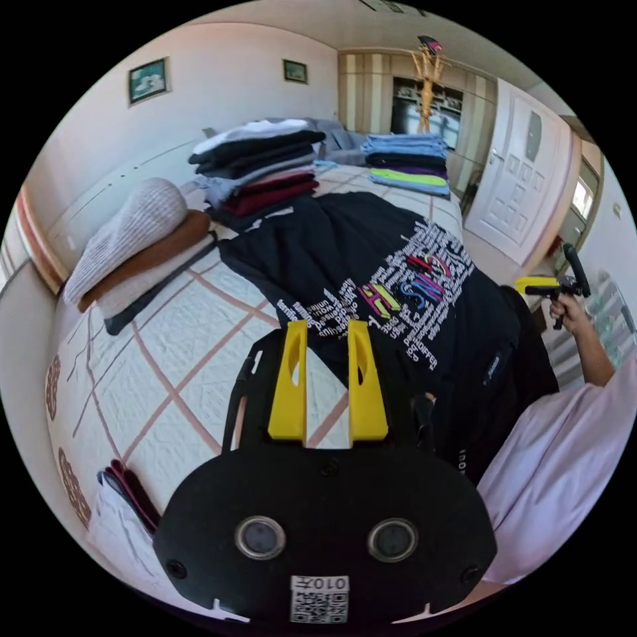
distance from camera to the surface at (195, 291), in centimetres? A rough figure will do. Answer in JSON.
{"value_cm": 41}
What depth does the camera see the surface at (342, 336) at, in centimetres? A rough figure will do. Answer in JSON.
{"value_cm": 32}
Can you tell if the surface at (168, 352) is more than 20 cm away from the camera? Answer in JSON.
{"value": true}
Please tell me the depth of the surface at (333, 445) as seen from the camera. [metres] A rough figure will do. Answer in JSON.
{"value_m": 0.23}
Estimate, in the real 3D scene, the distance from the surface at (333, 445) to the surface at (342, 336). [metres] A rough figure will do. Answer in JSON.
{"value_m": 0.18}
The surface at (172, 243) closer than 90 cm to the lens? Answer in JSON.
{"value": true}
